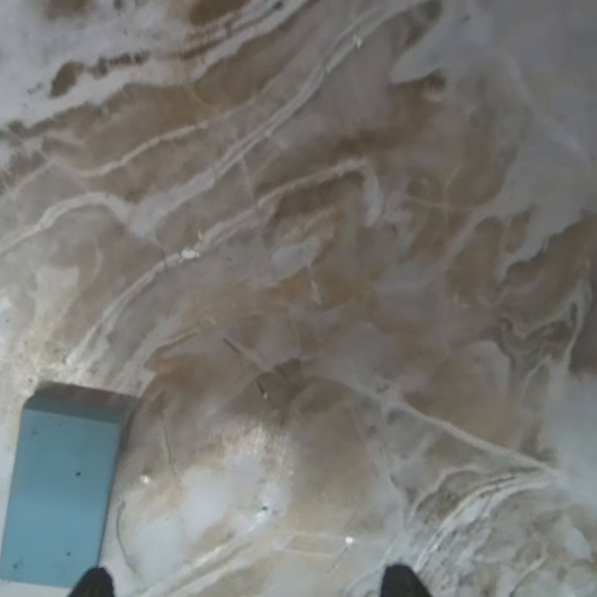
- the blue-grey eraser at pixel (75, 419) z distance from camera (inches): 5
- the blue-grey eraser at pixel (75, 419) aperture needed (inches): 1
